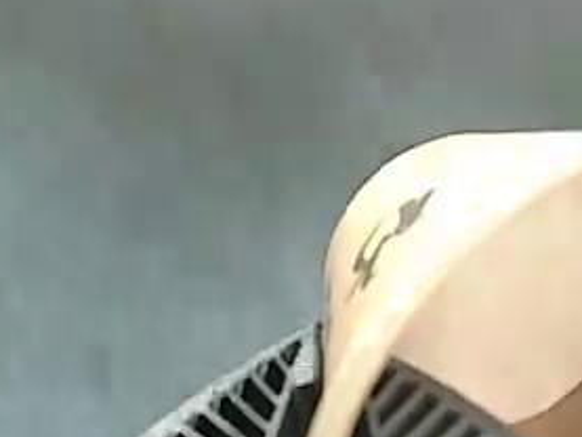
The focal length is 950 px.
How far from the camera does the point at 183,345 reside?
37.8 cm

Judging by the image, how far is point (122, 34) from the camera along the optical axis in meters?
0.452

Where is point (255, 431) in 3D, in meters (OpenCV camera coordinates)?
(-0.004, 0.026, 0.116)

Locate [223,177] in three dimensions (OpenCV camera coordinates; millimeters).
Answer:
(-28, -17, 402)

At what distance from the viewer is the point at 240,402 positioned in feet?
0.392

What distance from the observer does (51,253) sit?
41.7cm

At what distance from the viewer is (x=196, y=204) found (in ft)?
1.315

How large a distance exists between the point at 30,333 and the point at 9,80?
0.130m

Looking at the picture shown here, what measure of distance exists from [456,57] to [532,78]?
0.110ft

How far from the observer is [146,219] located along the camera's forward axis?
1.334ft

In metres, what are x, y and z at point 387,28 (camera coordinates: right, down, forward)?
(0.041, -0.081, 0.402)

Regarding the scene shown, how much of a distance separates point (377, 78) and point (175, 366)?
143 mm

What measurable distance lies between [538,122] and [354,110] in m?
0.077

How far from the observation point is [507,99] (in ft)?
1.215

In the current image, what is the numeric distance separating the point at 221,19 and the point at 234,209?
0.314ft

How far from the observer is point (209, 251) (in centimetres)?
39.0

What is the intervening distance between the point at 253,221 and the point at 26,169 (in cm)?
11.8

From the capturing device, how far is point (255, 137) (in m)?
0.404
